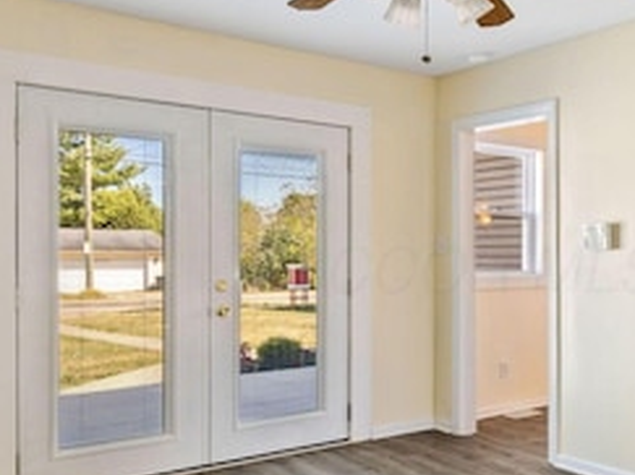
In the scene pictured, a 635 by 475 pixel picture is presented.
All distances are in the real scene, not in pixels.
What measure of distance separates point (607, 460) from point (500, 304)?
205 centimetres

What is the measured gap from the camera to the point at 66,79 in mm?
4414

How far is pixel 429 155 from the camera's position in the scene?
5575mm

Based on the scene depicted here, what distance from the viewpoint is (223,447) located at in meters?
4.83

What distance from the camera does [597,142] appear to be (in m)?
4.23

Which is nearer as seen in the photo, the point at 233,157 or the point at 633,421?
the point at 633,421

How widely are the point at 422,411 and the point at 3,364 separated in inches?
104

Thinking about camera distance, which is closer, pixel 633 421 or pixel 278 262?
pixel 633 421

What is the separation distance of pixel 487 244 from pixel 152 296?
9.93 ft

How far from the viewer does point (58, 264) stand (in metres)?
4.41

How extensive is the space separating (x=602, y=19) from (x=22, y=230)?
124 inches

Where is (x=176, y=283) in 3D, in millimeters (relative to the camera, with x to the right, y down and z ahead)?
(-732, 263, 4646)

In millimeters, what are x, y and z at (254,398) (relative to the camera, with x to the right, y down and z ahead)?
(-339, 981, 4936)

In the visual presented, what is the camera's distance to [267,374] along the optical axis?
16.3ft

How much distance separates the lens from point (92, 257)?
4.48m

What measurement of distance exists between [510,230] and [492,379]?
1325 millimetres

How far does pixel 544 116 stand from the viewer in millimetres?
4616

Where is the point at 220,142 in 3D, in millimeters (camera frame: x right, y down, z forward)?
(-507, -541, 4798)

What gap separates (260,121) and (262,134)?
0.08m

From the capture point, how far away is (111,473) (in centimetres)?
453
